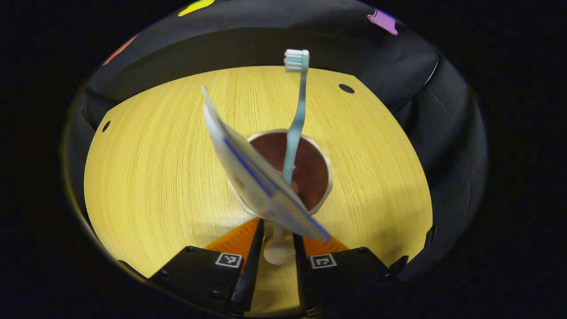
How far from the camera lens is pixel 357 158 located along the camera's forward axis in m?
0.299

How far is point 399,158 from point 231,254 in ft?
1.642

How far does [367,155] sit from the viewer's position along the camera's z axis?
0.309 meters

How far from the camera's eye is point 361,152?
31.0cm

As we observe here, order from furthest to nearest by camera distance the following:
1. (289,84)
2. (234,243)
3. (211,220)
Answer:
(289,84) → (211,220) → (234,243)

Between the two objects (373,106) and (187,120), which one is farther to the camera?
(373,106)

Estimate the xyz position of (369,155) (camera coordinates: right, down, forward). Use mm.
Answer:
(220, -21, 311)

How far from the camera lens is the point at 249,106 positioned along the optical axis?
1.043 ft

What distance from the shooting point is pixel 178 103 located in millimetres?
307

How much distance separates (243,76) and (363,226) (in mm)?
589

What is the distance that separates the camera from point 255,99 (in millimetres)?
332

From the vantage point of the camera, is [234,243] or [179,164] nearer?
[234,243]

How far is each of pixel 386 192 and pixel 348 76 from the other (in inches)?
23.49

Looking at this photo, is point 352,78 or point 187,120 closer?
point 187,120

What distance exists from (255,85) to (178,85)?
0.319m

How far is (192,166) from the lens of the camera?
0.799ft

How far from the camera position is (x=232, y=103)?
317 millimetres

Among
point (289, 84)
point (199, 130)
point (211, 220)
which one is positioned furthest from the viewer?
point (289, 84)

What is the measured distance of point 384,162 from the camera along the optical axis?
0.312 metres

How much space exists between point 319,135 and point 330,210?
0.604 feet

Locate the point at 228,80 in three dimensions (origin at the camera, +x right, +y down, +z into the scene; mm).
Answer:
(-174, -301, 363)

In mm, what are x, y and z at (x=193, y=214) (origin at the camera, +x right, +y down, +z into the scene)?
(-162, 107, 205)

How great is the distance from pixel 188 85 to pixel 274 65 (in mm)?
337
